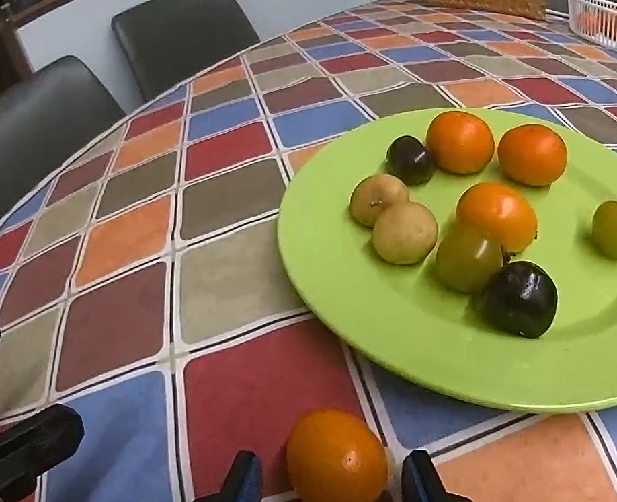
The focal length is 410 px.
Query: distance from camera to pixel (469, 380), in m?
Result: 0.120 meters
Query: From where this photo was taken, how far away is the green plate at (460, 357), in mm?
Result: 130 millimeters
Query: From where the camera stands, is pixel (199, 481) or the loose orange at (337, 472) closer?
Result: The loose orange at (337, 472)
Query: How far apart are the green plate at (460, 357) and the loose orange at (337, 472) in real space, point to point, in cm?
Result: 5.8 centimeters
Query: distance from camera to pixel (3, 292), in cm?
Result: 25.6 centimeters
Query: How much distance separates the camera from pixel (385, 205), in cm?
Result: 18.8 centimeters
